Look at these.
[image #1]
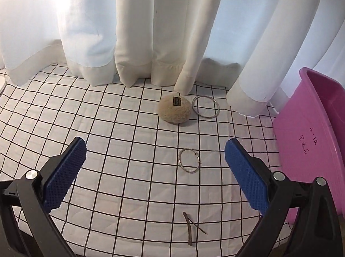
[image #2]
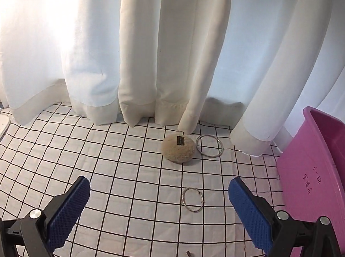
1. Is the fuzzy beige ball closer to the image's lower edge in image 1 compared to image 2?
no
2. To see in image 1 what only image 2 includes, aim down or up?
up
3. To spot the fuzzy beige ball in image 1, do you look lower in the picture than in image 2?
no
